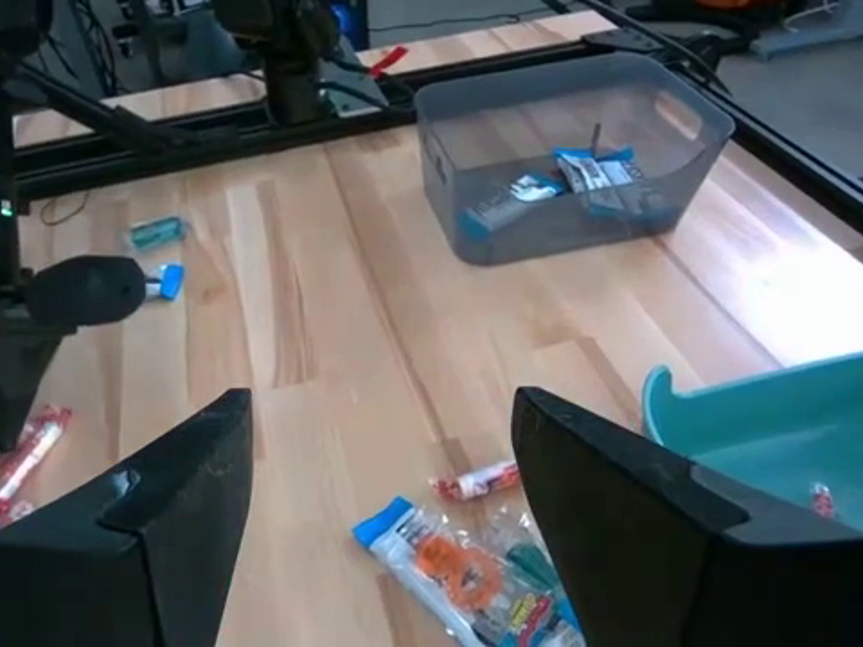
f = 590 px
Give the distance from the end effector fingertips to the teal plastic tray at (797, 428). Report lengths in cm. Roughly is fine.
31cm

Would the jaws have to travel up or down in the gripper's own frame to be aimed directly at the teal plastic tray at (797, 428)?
down

